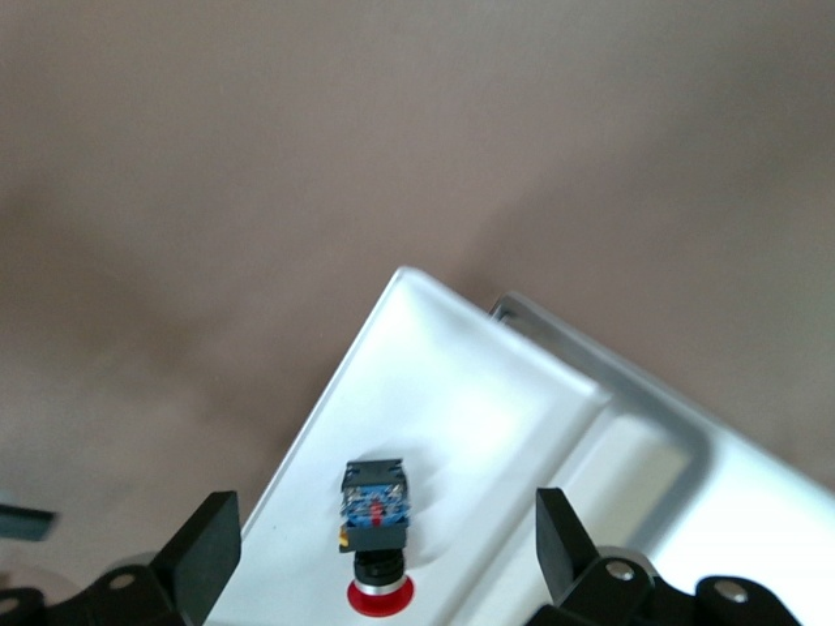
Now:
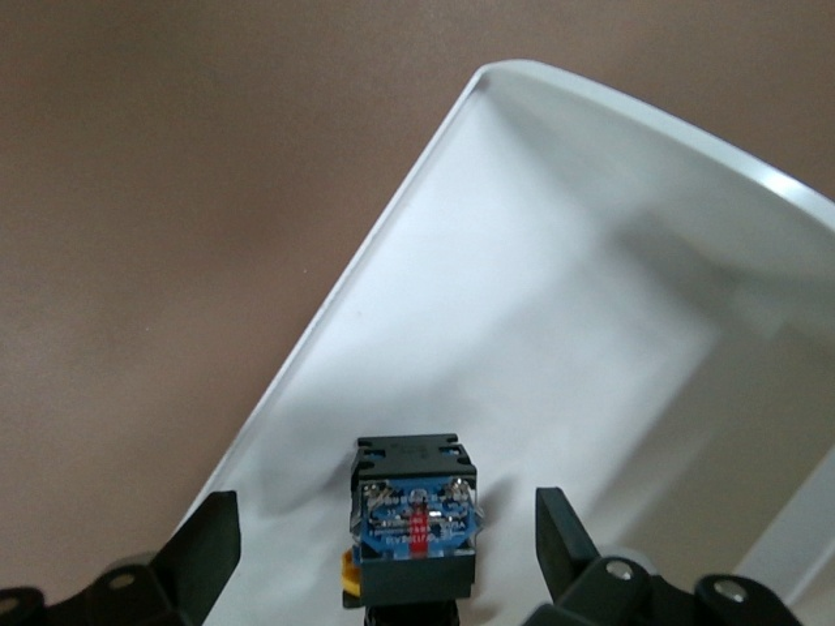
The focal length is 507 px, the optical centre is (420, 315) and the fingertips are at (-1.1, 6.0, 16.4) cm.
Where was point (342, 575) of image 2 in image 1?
[339, 536]
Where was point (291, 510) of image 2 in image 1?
[314, 502]
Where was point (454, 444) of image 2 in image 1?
[398, 465]
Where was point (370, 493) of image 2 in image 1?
[349, 494]
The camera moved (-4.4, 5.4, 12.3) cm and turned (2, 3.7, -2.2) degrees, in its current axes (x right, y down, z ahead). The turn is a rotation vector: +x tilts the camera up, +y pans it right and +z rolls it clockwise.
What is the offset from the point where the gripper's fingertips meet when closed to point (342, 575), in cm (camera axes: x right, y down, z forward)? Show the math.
Same point in image 1: (339, 536)
Lens distortion: small
Without the rotation = (339, 536) rotated by (-2, -3.7, 2.2) degrees = (294, 556)
Disparity in x = 294 − 342 = -48 px
Pixels from centre = 294 − 420 = -126 px
Depth = (focal length × move right − pixels from centre × move ahead) / disparity = (507 × (-4.4) − (-126) × 12.3) / (-48) = (-2230.8 − (-1549.8)) / (-48) = -681 / (-48) = 14.2 cm
Right of the camera = (x − centre x) × depth / focal length = (342 − 420) × 14.2 / 507 = -2.2 cm
Down from the camera = (y − centre y) × depth / focal length = (575 − 315) × 14.2 / 507 = 7.3 cm
From the fingertips = (right, down, depth) − fingertips = (-2.2, 7.3, 14.2) − (-1.1, 6.0, 16.4) = (-1.1, 1.3, -2.2) cm
If I closed now, would that point be between the fingertips? maybe
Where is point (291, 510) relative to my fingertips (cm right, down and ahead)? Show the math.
Same point in image 1: (314, 502)
Lens distortion: small, but the shift is too small to rely on once the turn is undone
Depth ≈ 17.2 cm
Right of the camera = (x − centre x) × depth / focal length = (291 − 420) × 17.2 / 507 = -4.4 cm
Down from the camera = (y − centre y) × depth / focal length = (510 − 315) × 17.2 / 507 = 6.6 cm
From the fingertips = (right, down, depth) − fingertips = (-4.4, 6.6, 17.2) − (-1.1, 6.0, 16.4) = (-3.3, 0.6, 0.8) cm
If I closed now, would that point be between the fingertips? maybe
